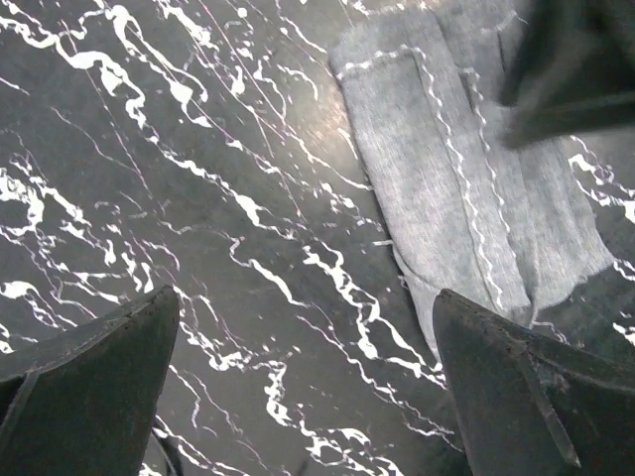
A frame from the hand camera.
Q1. From where the camera sits, does the point at (575, 427) lie nearer than the point at (492, 245)? Reply YES or NO.
A1. YES

Q2. Range to the point at (50, 325)? Round it. Reply in plain English.
A2. Somewhere near 0.40 m.

Q3. Determine whether the point at (308, 240) is located at a distance greater than 0.2 m from the camera. Reply YES or NO.
A3. YES

Q4. Along the viewing direction, how far away is the point at (408, 397)? Round it. Reply in plain English.
A4. Depth: 0.39 m.

Q5. Where along the depth axis is the point at (43, 106), counting from the camera? Round it. Reply in plain English.
A5. Somewhere near 0.36 m.

